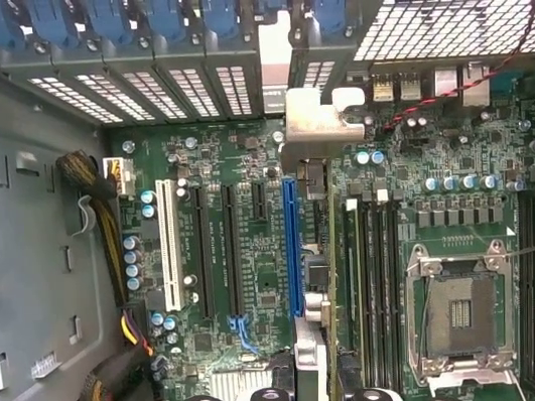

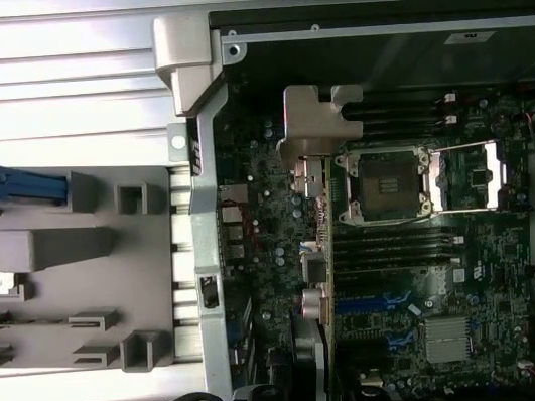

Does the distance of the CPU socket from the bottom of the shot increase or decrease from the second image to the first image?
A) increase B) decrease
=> B) decrease
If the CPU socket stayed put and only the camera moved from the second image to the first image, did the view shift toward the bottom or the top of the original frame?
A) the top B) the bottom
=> A) the top
